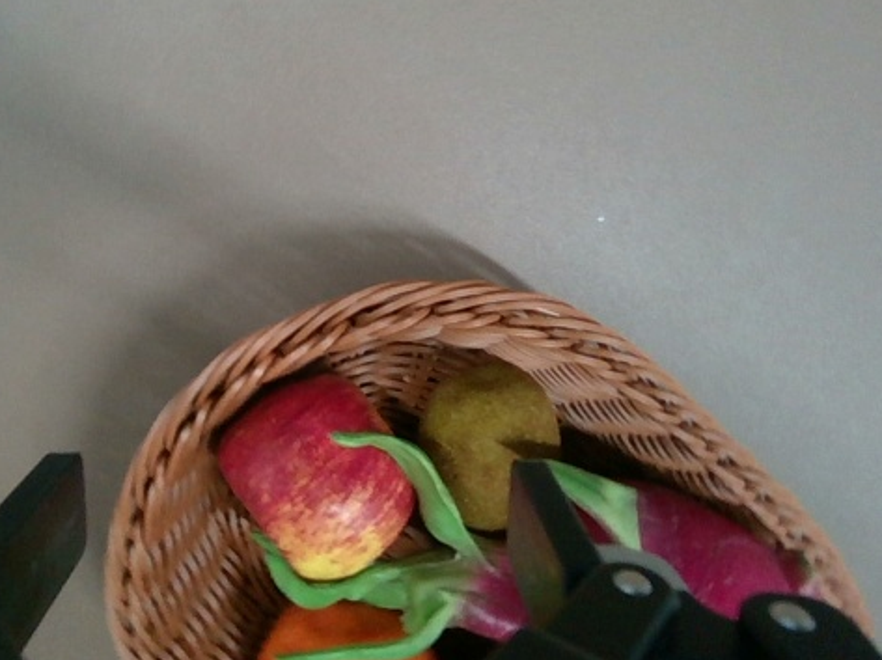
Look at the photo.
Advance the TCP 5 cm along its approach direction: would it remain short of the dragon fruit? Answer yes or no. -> Yes
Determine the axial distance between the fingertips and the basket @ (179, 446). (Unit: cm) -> Roughly 9.0 cm
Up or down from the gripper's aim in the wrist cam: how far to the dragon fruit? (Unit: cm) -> 6.1 cm down
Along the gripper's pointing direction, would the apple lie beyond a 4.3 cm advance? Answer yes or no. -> Yes
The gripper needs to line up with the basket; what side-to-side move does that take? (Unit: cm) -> 4.8 cm to the left
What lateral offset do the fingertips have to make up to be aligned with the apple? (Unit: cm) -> 0.1 cm to the right
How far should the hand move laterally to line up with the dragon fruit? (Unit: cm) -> 14.1 cm to the right
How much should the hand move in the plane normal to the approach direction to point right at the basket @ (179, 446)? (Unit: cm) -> 4.8 cm to the left / 2.3 cm down
